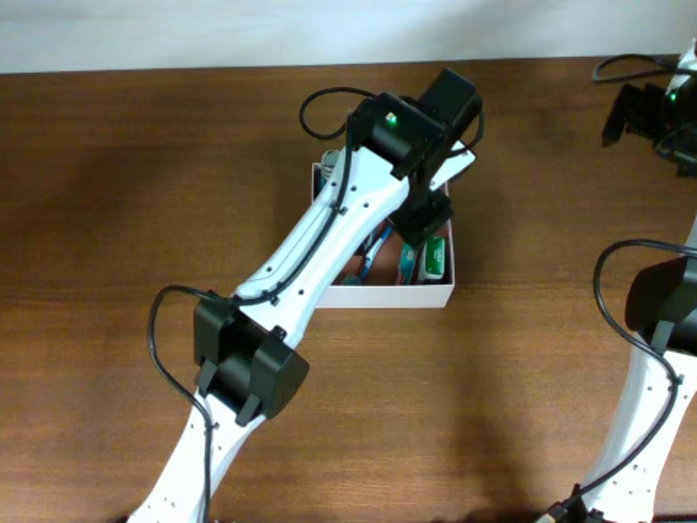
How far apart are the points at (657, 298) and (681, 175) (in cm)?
29.3
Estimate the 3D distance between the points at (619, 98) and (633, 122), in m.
0.046
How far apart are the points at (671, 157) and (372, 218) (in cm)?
41.3
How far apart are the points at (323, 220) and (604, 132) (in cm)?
41.2
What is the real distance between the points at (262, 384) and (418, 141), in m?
0.243
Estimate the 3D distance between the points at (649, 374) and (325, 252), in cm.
33.9
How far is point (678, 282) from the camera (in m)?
0.561
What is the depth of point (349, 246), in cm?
56.0
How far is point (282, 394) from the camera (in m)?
0.573
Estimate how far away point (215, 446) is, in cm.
61.6
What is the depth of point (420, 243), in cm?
75.7
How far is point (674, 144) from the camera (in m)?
0.747
